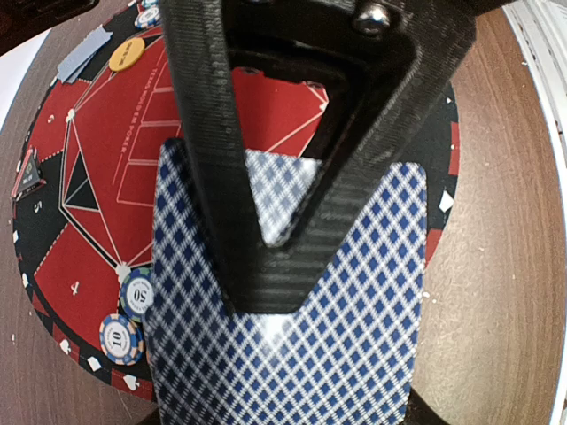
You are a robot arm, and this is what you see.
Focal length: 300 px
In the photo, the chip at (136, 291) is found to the left of the gripper.
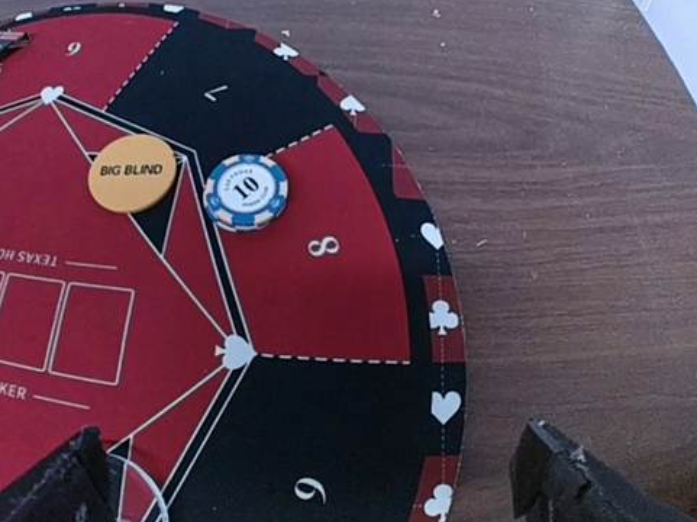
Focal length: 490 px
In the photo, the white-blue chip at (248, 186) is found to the left of the gripper.
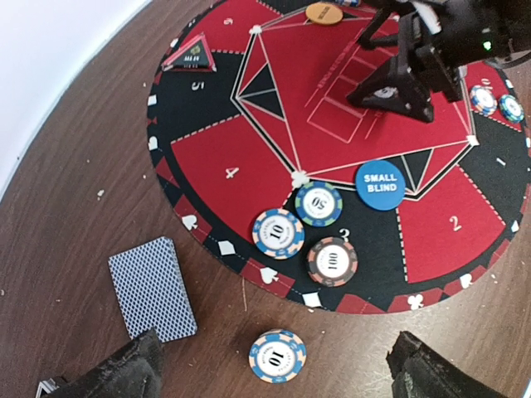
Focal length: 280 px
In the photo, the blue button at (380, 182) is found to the right of the gripper.
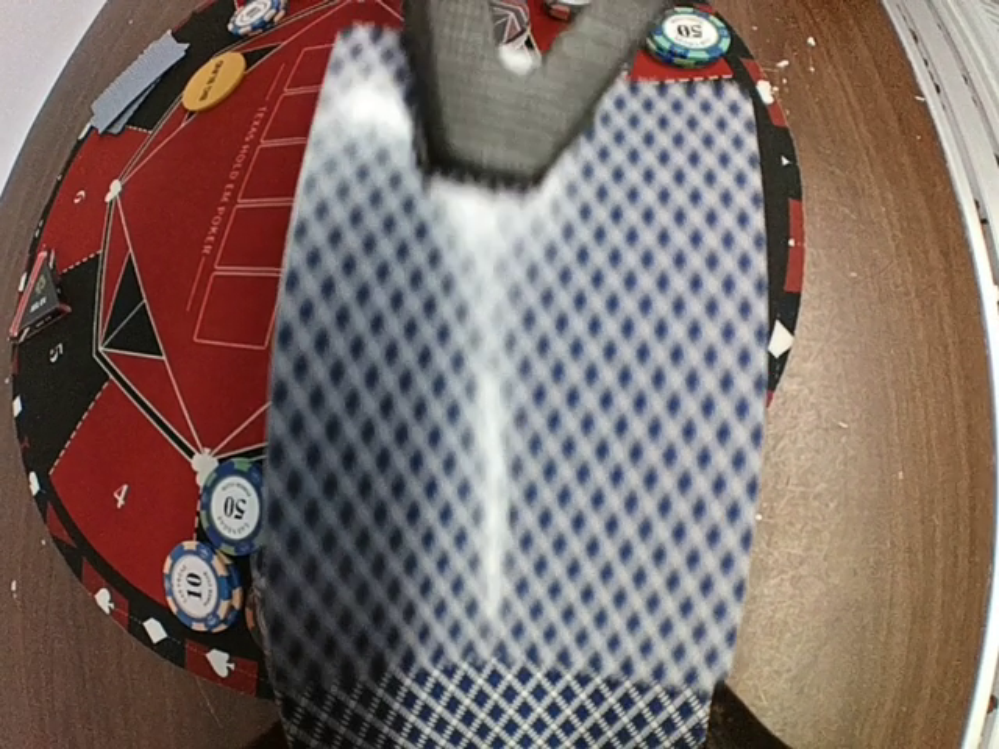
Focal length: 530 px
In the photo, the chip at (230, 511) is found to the left of the gripper.
